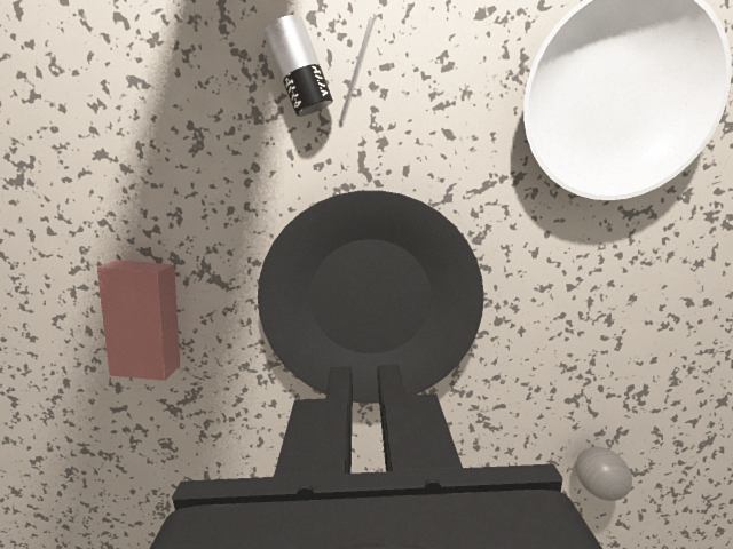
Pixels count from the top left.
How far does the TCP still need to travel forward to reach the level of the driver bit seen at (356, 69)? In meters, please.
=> About 0.120 m
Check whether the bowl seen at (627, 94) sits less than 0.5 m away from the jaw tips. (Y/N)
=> Y
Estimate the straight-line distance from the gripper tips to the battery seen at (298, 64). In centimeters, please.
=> About 18.7 cm
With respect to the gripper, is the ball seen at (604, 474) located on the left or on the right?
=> Right
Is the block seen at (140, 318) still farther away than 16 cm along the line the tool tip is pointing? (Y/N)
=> N
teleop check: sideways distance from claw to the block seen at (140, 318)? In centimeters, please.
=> 16.4 cm to the left
